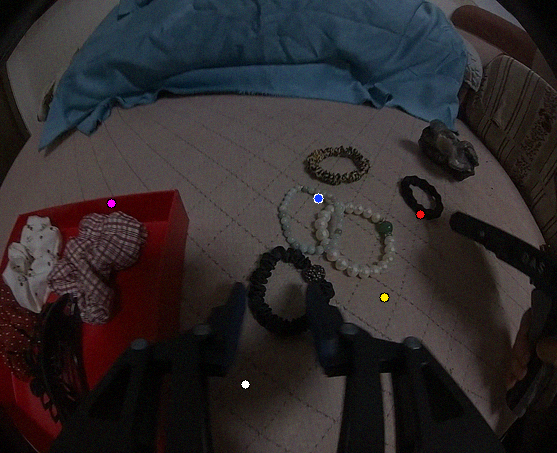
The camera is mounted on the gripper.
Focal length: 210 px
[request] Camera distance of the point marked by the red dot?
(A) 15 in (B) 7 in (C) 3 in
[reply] B
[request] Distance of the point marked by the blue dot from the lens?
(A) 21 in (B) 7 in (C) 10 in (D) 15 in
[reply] B
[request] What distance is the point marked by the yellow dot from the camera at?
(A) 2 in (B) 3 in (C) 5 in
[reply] C
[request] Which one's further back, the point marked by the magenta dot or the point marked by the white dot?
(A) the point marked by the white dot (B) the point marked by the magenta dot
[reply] B
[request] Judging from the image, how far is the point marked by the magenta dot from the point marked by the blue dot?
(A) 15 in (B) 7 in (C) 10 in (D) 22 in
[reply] B
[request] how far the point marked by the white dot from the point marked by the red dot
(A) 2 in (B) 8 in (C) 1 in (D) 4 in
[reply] B
